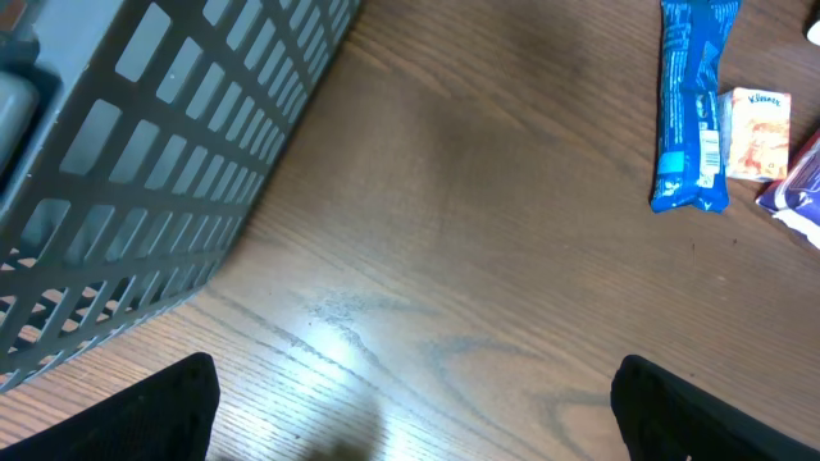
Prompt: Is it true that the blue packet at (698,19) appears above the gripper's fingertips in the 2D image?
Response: Yes.

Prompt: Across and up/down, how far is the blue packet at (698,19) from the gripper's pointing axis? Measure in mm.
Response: 249 millimeters right and 80 millimeters up.

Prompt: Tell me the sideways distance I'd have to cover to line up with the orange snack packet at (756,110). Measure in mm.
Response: 294 millimeters right.

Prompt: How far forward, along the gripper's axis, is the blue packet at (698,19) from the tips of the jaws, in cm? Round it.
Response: 33 centimeters.

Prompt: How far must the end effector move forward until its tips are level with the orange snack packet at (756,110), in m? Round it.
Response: 0.29 meters.

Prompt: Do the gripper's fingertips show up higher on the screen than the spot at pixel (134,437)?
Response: Yes.

